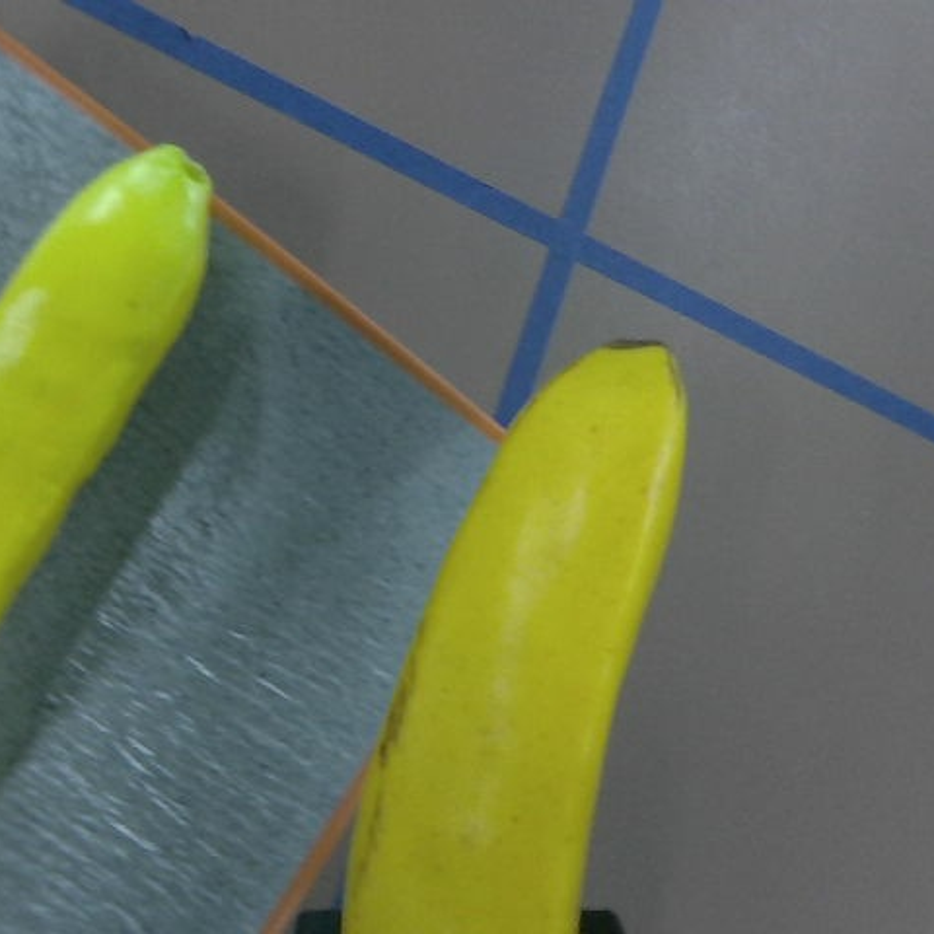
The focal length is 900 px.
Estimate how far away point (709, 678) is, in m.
0.312
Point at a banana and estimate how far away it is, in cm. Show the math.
Position in the image: (477, 802)
Endpoints: (423, 620), (625, 668)
Apparent size = √((625 - 423)² + (668 - 620)²) = 208 px
True size ≈ 3.4 cm
Depth = focal length × true size / apparent size = 900 × 3.4 / 208 = 14.7 cm
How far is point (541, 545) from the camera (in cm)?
15.1
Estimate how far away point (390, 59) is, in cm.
29.2
